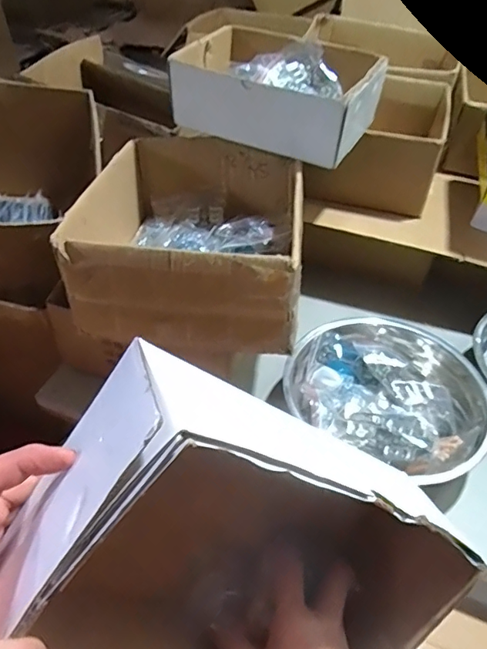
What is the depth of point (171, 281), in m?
0.577
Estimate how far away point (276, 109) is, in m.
0.653
